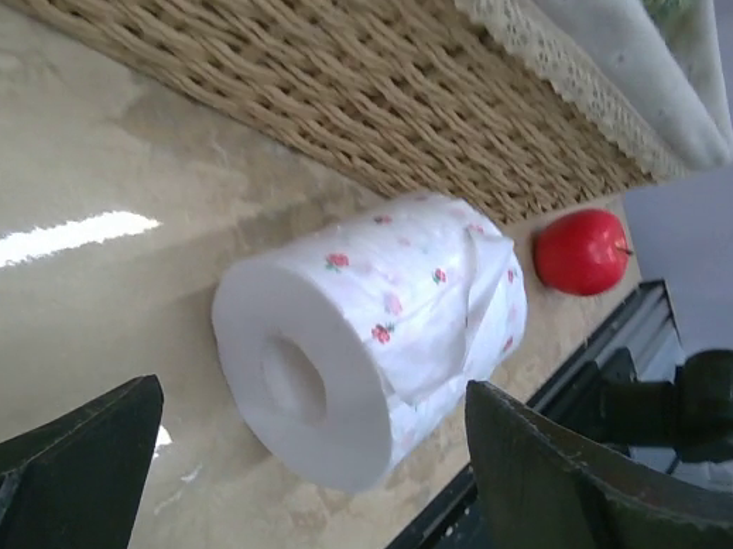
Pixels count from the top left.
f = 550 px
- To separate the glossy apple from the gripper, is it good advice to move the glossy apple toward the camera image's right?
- yes
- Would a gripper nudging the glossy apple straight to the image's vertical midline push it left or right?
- left
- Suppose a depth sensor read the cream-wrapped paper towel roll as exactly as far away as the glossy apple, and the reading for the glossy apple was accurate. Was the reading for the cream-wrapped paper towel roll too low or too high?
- too high
